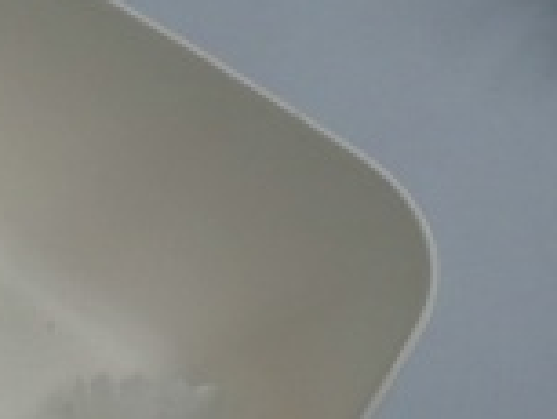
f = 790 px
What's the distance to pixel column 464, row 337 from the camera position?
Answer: about 36.0 centimeters
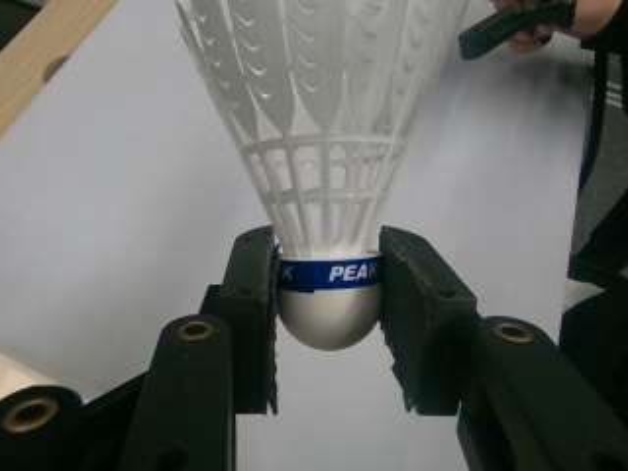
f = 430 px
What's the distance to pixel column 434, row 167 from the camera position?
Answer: about 38.6 centimeters
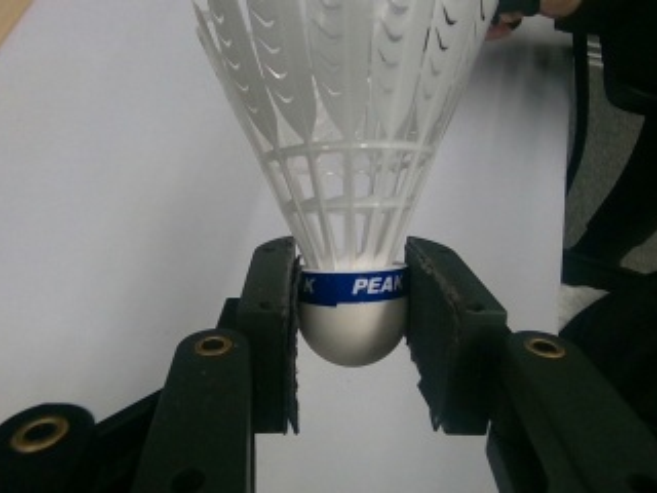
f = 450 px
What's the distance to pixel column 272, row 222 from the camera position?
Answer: about 33.6 centimeters
